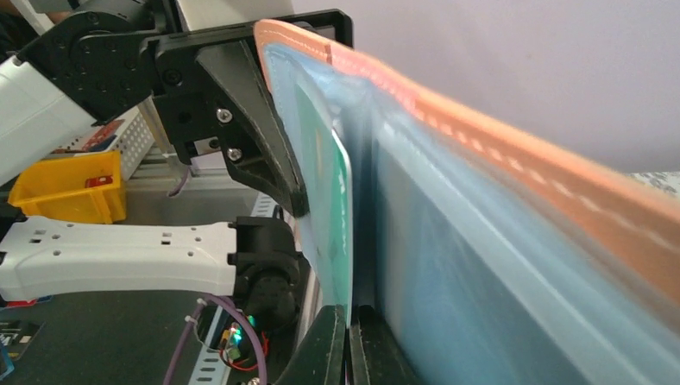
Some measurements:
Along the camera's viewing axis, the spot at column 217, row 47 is 15.6 centimetres out.
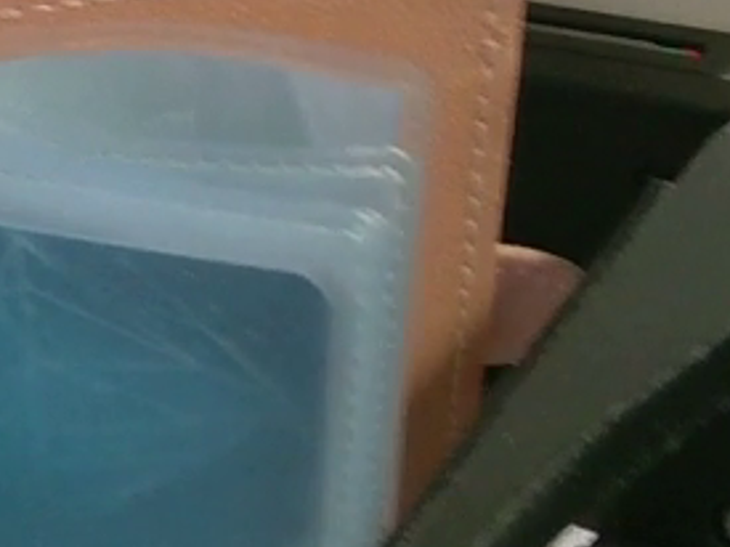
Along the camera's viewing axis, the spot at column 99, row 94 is 9.8 centimetres out.
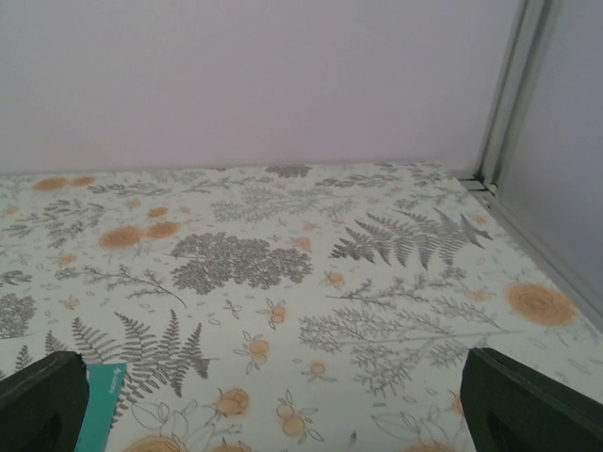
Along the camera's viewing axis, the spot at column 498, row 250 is 37.6 centimetres out.
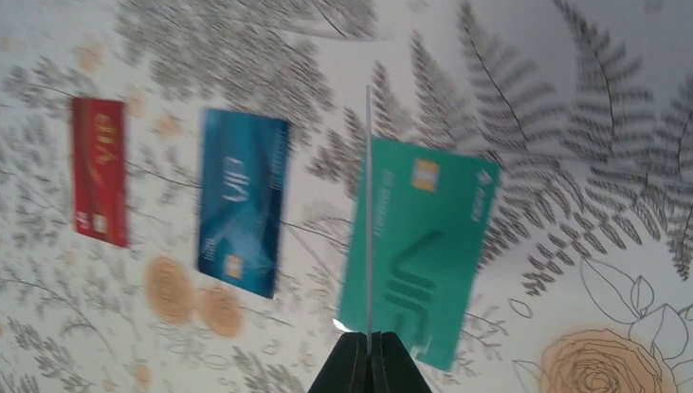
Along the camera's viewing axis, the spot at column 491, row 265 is 14.7 centimetres out.
